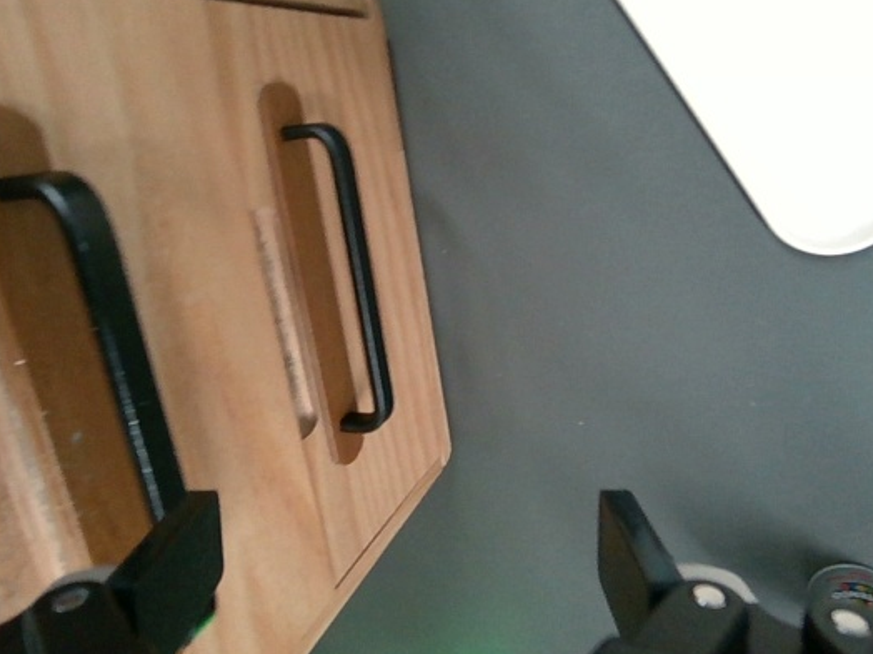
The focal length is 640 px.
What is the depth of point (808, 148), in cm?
34.7
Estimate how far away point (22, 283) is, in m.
0.196
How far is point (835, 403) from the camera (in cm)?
38.5
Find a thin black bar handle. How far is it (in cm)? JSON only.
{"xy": [77, 208], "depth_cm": 18.3}
